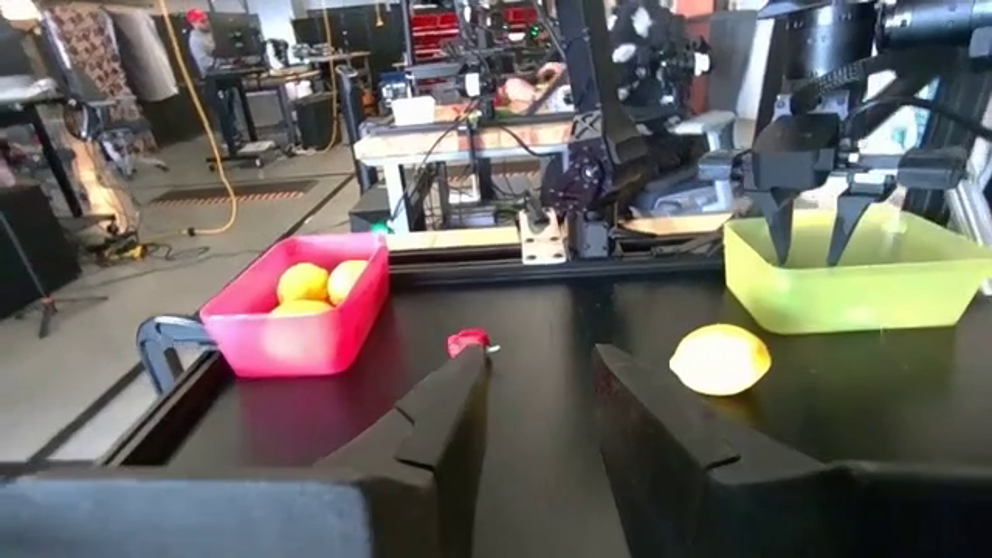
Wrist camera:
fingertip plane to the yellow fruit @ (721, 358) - 228 millimetres
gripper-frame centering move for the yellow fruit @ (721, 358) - right: 151 millimetres; down: 121 millimetres
